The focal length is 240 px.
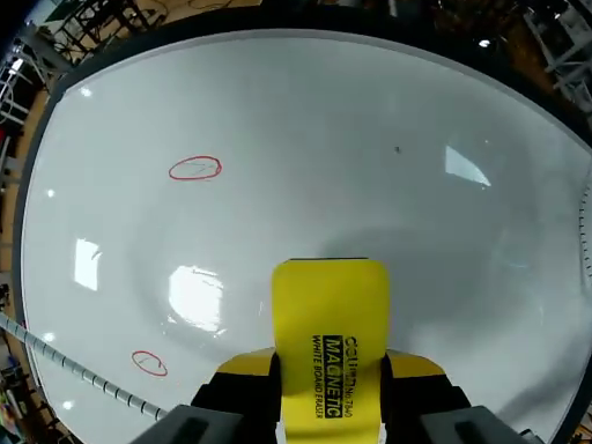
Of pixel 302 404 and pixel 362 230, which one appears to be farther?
pixel 362 230

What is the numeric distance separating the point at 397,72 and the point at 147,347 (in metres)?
0.309

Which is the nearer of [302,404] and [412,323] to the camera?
[302,404]

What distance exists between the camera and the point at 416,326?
0.139 metres

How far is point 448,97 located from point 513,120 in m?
0.081

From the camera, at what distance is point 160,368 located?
6.03 inches

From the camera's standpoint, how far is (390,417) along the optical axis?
53mm

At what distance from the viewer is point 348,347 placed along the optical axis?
0.083 m

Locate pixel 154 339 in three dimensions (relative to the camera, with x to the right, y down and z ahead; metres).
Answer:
(-0.119, 0.089, 0.157)

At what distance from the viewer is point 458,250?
14.3cm

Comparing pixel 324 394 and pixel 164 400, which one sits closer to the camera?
pixel 324 394

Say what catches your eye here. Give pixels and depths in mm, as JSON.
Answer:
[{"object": "eraser", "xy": [331, 334], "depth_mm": 85}]

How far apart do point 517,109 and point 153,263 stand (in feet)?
1.195

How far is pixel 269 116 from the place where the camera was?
0.169m

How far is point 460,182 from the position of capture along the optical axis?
0.489 ft

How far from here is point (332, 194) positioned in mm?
157

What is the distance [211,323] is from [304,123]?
0.509 feet

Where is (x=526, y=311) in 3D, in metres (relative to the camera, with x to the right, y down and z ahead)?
(0.196, 0.073, 0.127)
